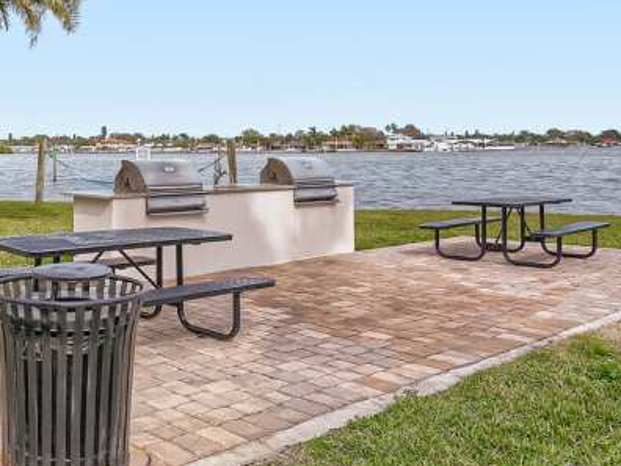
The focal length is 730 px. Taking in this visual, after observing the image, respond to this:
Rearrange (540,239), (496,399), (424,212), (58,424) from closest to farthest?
(58,424), (496,399), (540,239), (424,212)

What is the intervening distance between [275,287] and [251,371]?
9.28 ft

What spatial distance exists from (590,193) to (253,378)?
32999 millimetres

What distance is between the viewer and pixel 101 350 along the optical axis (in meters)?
2.88

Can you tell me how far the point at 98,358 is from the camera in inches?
113

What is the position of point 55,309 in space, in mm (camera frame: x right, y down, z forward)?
(-978, 303, 2699)

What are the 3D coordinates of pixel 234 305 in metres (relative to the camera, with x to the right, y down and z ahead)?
(-0.59, 0.53, 5.48)

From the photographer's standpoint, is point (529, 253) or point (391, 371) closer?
point (391, 371)

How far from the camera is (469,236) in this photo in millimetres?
12051

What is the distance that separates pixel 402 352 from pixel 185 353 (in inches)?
58.8

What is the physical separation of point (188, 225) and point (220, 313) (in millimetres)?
1963

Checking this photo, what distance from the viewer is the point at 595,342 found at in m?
5.81

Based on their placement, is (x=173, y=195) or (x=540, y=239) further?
(x=540, y=239)

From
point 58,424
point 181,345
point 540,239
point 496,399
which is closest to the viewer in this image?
point 58,424

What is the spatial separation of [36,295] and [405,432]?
6.12 feet

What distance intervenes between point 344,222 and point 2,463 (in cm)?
721

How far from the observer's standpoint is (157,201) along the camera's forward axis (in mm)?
7555

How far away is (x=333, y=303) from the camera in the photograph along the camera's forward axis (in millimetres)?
6914

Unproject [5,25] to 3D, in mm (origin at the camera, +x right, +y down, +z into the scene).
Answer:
(-5747, -3915, 12675)

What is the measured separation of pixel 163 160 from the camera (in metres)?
7.84

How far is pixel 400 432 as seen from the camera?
3793mm

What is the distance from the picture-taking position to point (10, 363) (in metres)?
2.85

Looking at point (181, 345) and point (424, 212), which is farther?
point (424, 212)
